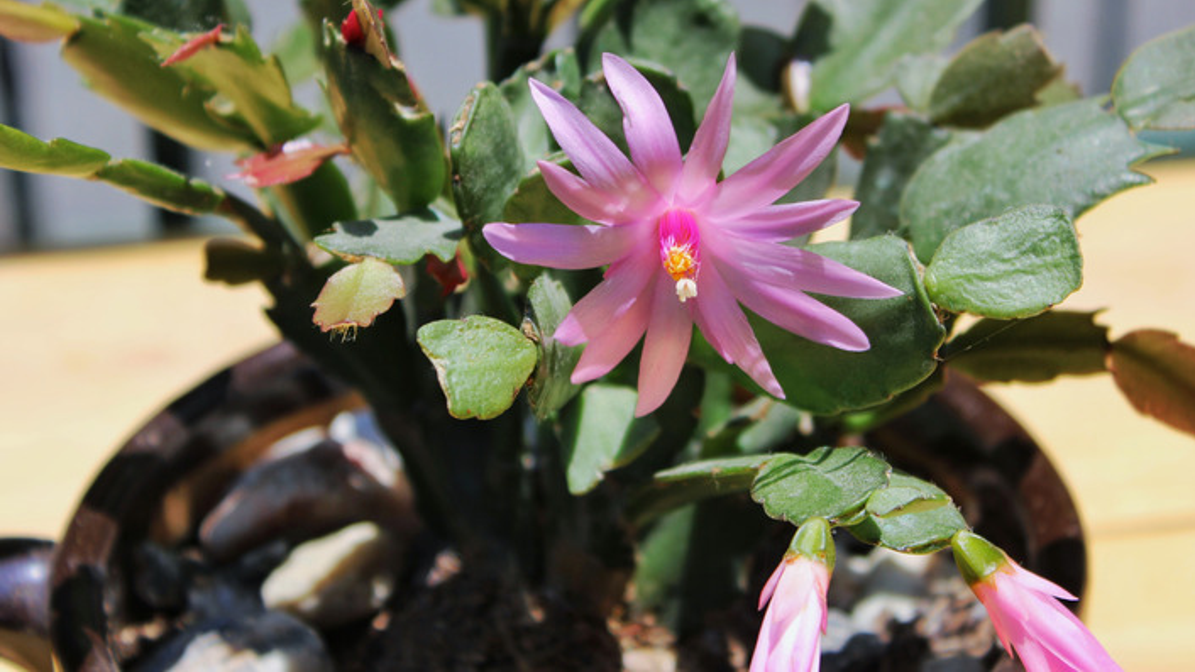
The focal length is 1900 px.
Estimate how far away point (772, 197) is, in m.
0.197
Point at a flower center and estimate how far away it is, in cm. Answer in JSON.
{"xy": [681, 251], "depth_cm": 19.8}
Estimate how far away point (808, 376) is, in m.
0.216
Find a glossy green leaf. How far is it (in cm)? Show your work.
Pixel: (1024, 170)
Endpoints: (899, 207), (1167, 149)
Size in pixels = sqrt((1167 - 899)^2 + (207 - 149)^2) = 274 px
Real size ≈ 3.3 cm
Depth = focal length * real size / size in pixels = 1900 * 3.3 / 274 = 22.9 cm
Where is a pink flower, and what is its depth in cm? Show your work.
Pixel: (684, 237)
Endpoints: (542, 173), (867, 342)
Size in pixels = sqrt((867 - 542)^2 + (342 - 173)^2) = 366 px
Real size ≈ 3.8 cm
Depth = focal length * real size / size in pixels = 1900 * 3.8 / 366 = 19.7 cm
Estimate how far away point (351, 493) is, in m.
0.310
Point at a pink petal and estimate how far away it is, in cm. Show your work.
Pixel: (799, 269)
Endpoints: (706, 244), (901, 295)
Size in pixels = sqrt((901 - 706)^2 + (295 - 244)^2) = 202 px
Real size ≈ 2.1 cm
Depth = focal length * real size / size in pixels = 1900 * 2.1 / 202 = 19.8 cm
